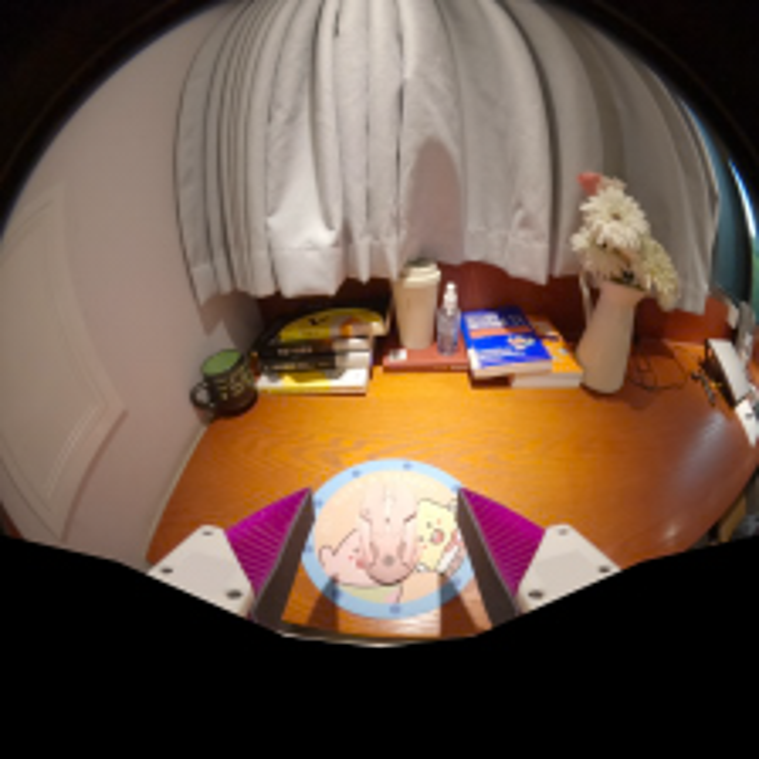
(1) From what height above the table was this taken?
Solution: It's 33.4 centimeters up.
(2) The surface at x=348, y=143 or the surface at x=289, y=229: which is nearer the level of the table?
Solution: The surface at x=289, y=229 is lower.
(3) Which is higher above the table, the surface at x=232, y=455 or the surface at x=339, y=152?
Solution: The surface at x=339, y=152 is higher.
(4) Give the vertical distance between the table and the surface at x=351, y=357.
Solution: Its height is 5.1 centimeters.
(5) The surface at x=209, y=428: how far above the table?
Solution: Its height is 0.0 centimeters.
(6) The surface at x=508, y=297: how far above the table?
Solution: It's 8.3 centimeters up.
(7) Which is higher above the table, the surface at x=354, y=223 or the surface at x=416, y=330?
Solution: It's the surface at x=354, y=223.
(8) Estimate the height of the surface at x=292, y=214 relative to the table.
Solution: Its height is 30.8 centimeters.
